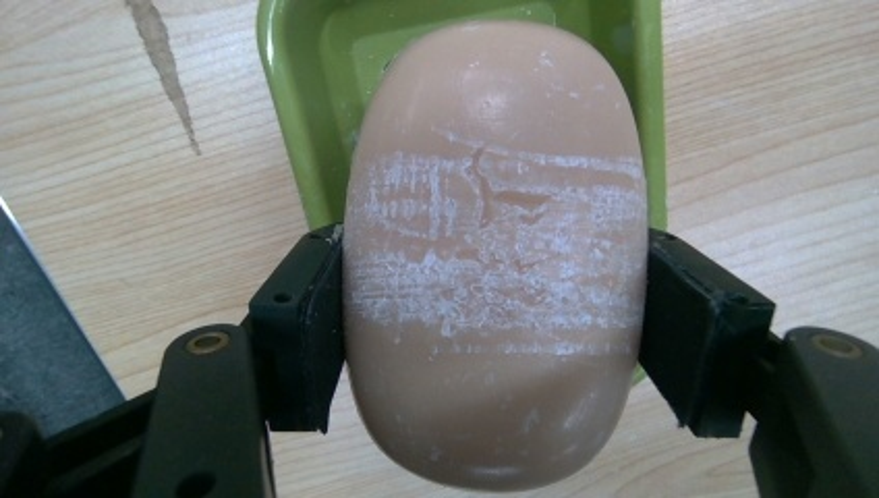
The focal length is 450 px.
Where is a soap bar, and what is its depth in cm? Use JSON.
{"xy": [496, 212], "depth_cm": 6.6}
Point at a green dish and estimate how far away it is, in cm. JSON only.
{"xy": [330, 40], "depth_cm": 12.4}
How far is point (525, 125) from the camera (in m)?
0.067
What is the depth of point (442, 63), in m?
0.071
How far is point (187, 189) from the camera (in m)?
0.151
